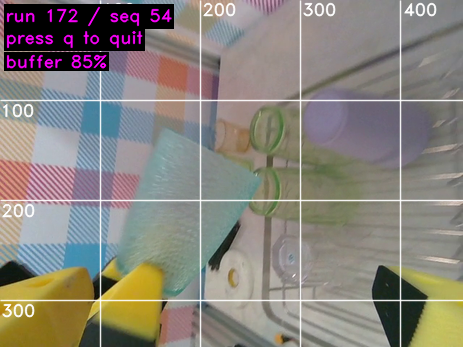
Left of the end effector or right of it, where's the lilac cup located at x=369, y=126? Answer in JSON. {"answer": "right"}
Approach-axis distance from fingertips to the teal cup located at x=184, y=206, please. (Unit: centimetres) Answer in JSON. {"answer_cm": 8.4}
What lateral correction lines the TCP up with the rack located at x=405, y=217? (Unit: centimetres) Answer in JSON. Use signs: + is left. {"left_cm": -22.4}
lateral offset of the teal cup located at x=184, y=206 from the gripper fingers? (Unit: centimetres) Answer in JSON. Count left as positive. {"left_cm": 2.9}
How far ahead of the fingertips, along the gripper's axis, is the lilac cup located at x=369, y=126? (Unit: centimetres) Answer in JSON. {"answer_cm": 20.8}
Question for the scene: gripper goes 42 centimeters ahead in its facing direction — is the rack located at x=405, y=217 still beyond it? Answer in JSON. {"answer": false}
